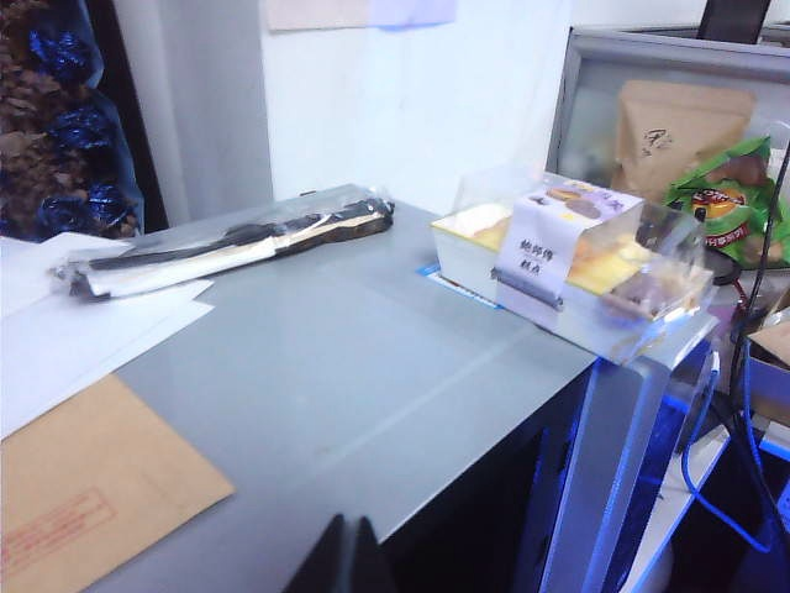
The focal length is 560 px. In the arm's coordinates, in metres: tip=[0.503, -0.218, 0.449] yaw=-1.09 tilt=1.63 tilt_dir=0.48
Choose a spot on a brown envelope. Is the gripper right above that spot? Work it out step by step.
Brown envelope: at (100, 478)
Where the gripper would land: below the image
Error right in the image ≈ -0.098 m
Error up in the image ≈ 0.078 m
Image right, in the arm's axes = (cos(yaw), sin(yaw)) = (cos(-1.09), sin(-1.09)) = (0.462, -0.887)
Image up, in the arm's axes = (-sin(yaw), cos(yaw)) = (0.887, 0.462)
Move = error right * image right + error up * image up = -0.098 * (0.462, -0.887) + 0.078 * (0.887, 0.462) = (0.024, 0.123) m
Target = tip + move = (0.503, -0.218) + (0.024, 0.123) = (0.527, -0.095) m
Length of the move = sqrt(0.024^2 + 0.123^2) = 0.125 m
Lined up (within 0.02 m)? 0.125 >= 0.02, so no
